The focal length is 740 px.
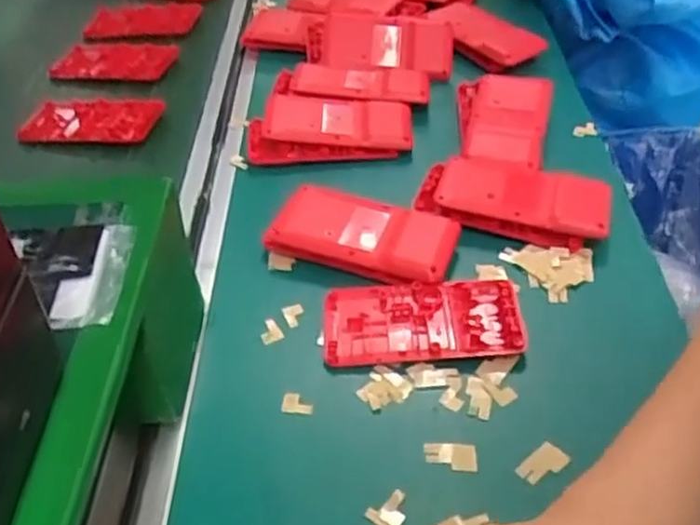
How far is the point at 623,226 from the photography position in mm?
505

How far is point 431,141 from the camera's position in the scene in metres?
0.639

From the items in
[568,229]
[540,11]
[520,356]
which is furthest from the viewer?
[540,11]

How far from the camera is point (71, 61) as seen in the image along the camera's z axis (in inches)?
29.10

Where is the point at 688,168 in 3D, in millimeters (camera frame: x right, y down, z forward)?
(394, -110, 852)

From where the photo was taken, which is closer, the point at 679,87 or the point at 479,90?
the point at 479,90

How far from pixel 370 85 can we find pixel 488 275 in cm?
24.1

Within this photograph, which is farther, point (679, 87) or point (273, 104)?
point (679, 87)

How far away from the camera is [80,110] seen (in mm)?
660

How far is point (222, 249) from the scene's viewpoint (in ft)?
1.710

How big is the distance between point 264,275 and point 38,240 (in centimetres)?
16.9

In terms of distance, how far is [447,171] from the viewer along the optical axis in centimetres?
54.5

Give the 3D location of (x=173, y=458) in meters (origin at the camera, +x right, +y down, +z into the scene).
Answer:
(-0.096, 0.107, 0.411)

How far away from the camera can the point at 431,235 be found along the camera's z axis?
0.502m

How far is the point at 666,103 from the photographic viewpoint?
890 mm

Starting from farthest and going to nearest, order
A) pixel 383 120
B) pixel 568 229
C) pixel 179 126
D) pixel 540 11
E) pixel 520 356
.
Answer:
1. pixel 540 11
2. pixel 179 126
3. pixel 383 120
4. pixel 568 229
5. pixel 520 356

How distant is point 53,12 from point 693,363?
2.701 feet

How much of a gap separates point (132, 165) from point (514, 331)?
1.158 ft

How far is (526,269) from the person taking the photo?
49.6 centimetres

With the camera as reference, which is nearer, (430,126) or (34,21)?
(430,126)

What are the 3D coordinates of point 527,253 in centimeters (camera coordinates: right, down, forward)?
(12.2, -0.6, 50.9)

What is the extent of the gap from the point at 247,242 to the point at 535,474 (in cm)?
25.3

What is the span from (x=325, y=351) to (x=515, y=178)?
0.200m
